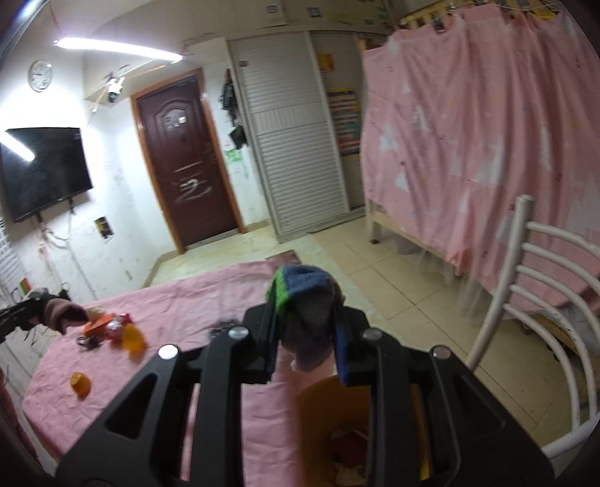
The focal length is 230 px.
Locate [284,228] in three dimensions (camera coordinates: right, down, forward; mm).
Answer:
(-187, -77, 2217)

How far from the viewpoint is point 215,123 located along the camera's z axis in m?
2.179

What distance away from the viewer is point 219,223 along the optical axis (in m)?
2.668

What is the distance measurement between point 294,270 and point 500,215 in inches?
39.78

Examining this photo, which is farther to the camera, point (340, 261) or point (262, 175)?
point (262, 175)

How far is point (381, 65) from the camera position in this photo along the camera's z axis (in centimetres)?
116.4

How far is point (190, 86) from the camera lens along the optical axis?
201.7 centimetres

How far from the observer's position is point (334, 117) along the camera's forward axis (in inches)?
78.67

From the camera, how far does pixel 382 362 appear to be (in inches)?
2.44

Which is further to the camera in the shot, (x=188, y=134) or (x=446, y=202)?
(x=188, y=134)

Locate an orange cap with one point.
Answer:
(81, 384)

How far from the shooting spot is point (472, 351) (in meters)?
0.329

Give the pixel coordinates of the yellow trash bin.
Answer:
[319,408]

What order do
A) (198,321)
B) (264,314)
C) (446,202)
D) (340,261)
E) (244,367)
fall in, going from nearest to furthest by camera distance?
(244,367)
(264,314)
(198,321)
(446,202)
(340,261)

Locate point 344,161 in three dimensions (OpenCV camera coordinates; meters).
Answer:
(0.396, -0.738, 2.176)

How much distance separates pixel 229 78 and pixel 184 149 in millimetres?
1042

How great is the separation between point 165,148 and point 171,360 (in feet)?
9.309

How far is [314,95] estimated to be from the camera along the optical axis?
1829mm

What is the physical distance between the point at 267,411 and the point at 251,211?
2.621m

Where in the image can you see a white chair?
(533,300)
